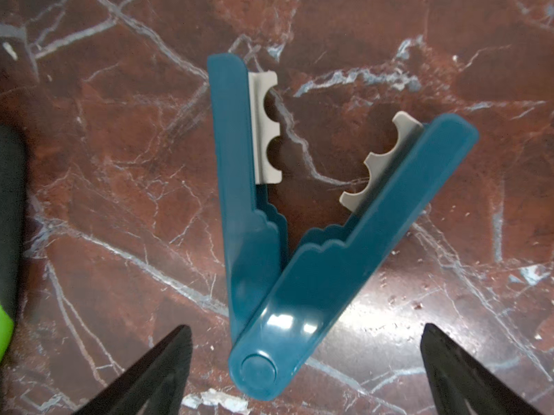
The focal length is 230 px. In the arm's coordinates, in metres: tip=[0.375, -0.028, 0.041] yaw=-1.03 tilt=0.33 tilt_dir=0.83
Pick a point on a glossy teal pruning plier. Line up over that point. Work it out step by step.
Glossy teal pruning plier: at (297, 273)
Where the gripper would land: (306, 331)
Error right in the image ~ -0.003 m
Error up in the image ~ 0.024 m
Image right, in the arm's axes = (cos(yaw), sin(yaw)) = (cos(-1.03), sin(-1.03)) = (0.515, -0.857)
Image up, in the arm's axes = (-sin(yaw), cos(yaw)) = (0.857, 0.515)
Move = error right * image right + error up * image up = -0.003 * (0.515, -0.857) + 0.024 * (0.857, 0.515) = (0.019, 0.015) m
Goal = tip + move = (0.375, -0.028) + (0.019, 0.015) = (0.394, -0.013) m
Distance to move = sqrt(0.019**2 + 0.015**2) = 0.024 m
Lined up before moving (within 0.02 m)? 0.024 >= 0.02, so no
